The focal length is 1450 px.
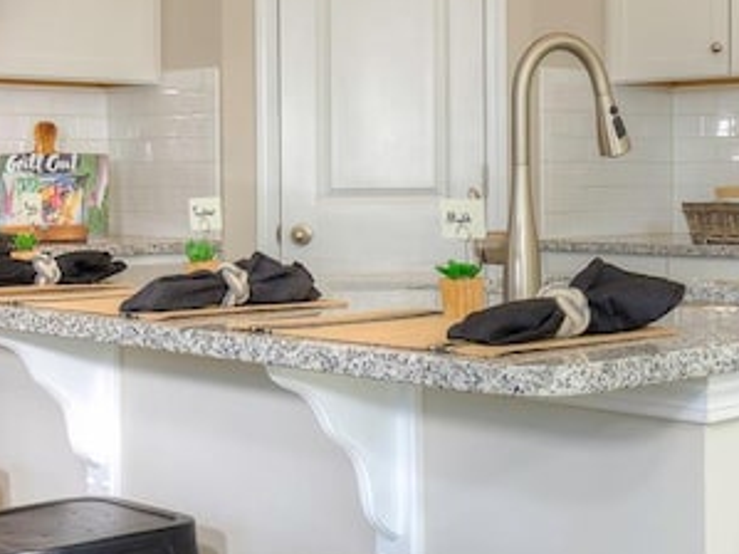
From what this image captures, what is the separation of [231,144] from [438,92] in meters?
0.63

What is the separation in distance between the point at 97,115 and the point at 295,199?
0.88 meters

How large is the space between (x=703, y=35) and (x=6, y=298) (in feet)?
8.41

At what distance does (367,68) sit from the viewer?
4.31m

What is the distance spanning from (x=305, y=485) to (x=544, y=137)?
2.41 metres

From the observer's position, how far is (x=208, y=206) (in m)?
2.40

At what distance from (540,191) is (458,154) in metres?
0.29

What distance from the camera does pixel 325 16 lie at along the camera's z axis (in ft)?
14.1

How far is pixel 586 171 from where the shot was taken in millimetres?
4486

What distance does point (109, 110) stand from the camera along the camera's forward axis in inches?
190

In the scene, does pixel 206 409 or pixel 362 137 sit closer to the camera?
pixel 206 409

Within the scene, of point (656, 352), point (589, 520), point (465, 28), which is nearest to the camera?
point (656, 352)

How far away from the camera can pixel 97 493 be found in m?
2.58

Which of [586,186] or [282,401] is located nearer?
[282,401]

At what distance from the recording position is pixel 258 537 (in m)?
2.28

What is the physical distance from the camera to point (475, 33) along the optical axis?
4261 mm

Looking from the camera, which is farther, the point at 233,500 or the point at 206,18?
the point at 206,18

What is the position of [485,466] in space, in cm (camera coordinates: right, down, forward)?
(15, 24, 184)

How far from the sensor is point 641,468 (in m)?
1.59

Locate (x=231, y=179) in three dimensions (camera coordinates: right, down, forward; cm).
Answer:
(-41, -29, 433)

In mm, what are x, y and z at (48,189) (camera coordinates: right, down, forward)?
(-944, -261, 4394)

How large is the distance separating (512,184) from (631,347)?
0.64 meters

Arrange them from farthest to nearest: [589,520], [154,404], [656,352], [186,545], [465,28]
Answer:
1. [465,28]
2. [154,404]
3. [186,545]
4. [589,520]
5. [656,352]
